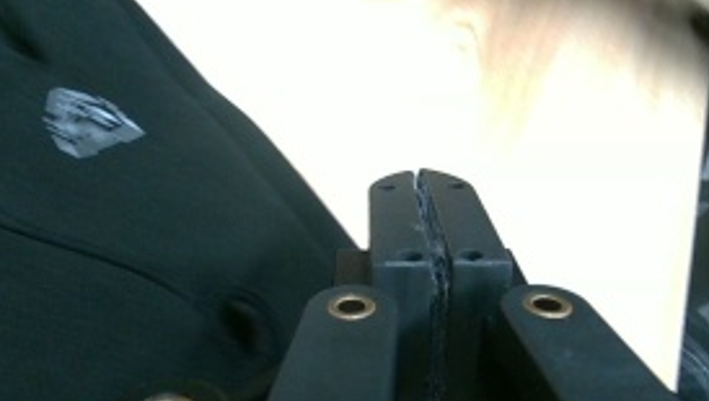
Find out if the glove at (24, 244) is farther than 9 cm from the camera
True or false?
True.

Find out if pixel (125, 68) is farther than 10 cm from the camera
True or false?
True.

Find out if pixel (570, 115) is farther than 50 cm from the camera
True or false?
False.

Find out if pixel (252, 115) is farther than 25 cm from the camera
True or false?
False.

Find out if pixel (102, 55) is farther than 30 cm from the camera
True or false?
False.

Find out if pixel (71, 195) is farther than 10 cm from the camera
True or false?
True.

